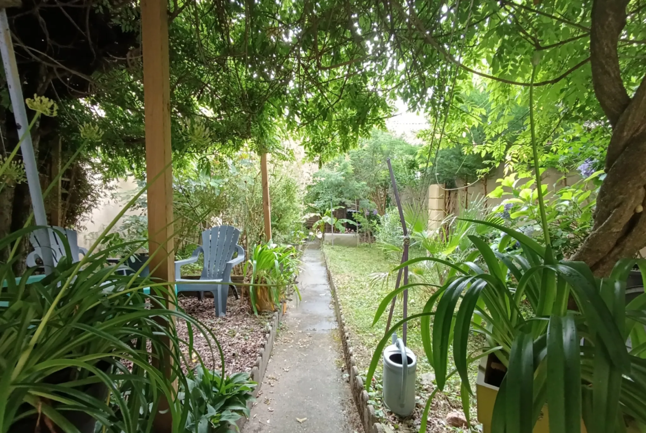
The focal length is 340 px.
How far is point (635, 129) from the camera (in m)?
1.05
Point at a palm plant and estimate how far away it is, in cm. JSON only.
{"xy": [441, 239], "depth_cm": 283.3}
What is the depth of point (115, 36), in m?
1.83
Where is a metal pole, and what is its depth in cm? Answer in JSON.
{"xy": [405, 247], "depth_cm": 182.3}
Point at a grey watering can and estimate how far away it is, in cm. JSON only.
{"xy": [399, 377], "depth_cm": 178.9}
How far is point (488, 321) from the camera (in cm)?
101.7
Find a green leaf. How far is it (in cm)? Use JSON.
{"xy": [445, 326], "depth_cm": 91.6}
